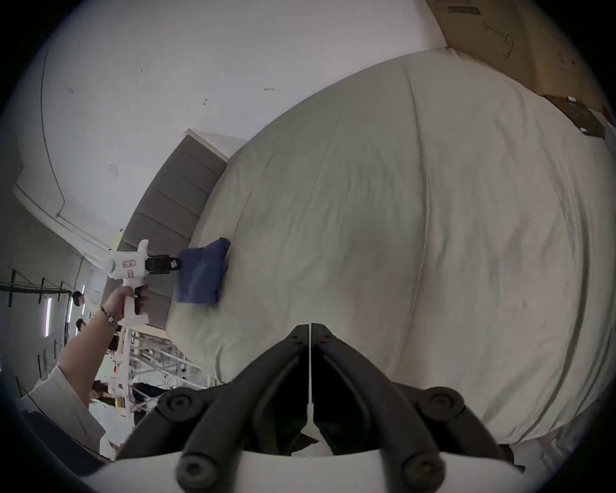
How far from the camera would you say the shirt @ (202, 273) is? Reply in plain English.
The estimated depth of the shirt @ (202, 273) from the camera is 18.2 inches.
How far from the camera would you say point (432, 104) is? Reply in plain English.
The estimated depth of point (432, 104) from the camera is 10.7 inches.
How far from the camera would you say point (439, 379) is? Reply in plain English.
The estimated depth of point (439, 379) from the camera is 5.1 inches.
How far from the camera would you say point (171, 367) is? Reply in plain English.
The estimated depth of point (171, 367) from the camera is 54.5 inches.
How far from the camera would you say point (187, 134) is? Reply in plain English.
The estimated depth of point (187, 134) from the camera is 36.5 inches.
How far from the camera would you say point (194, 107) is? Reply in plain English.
The estimated depth of point (194, 107) from the camera is 31.4 inches.
